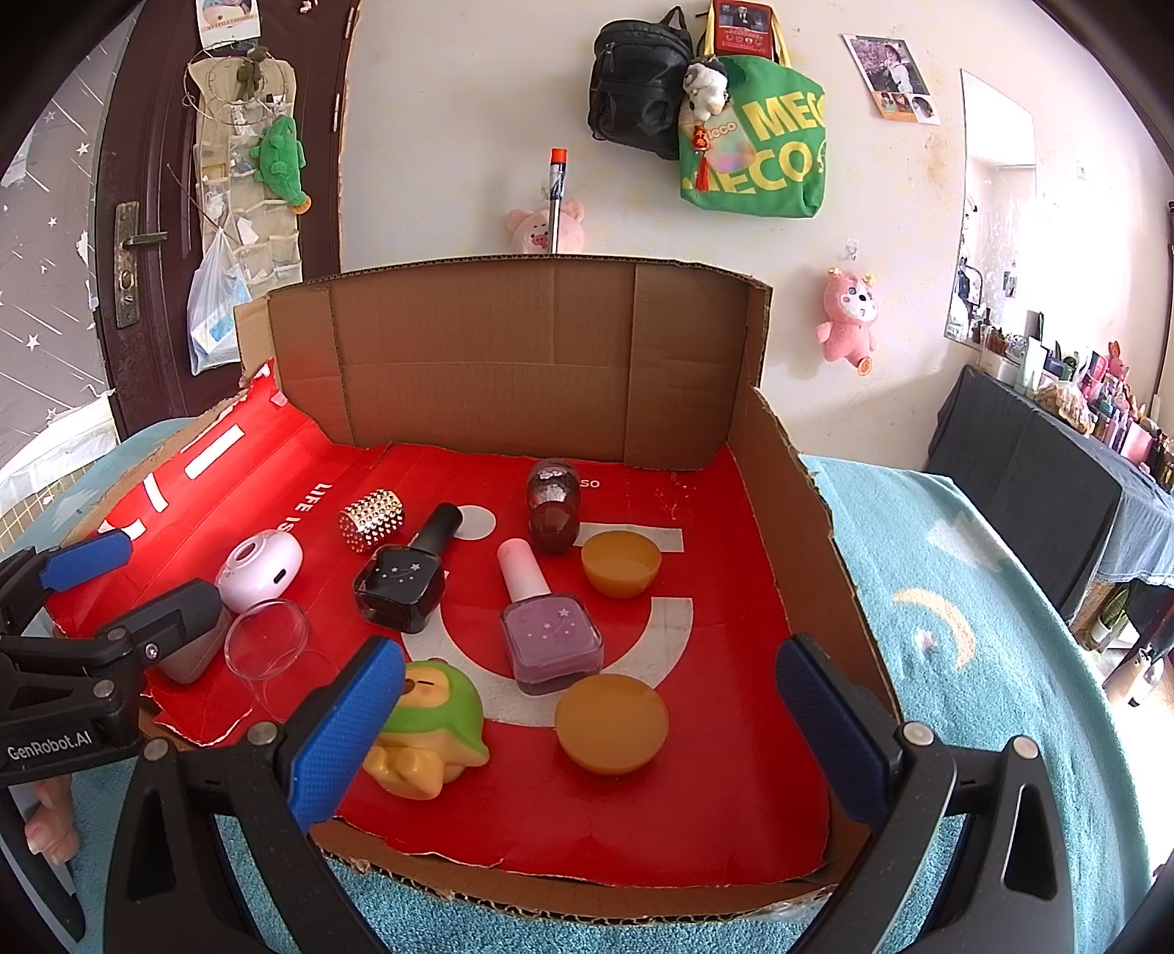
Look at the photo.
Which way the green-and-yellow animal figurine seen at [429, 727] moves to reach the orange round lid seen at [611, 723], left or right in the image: right.
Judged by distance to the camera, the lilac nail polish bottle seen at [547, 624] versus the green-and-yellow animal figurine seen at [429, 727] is farther.
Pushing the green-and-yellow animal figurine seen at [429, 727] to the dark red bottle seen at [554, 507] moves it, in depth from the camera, farther
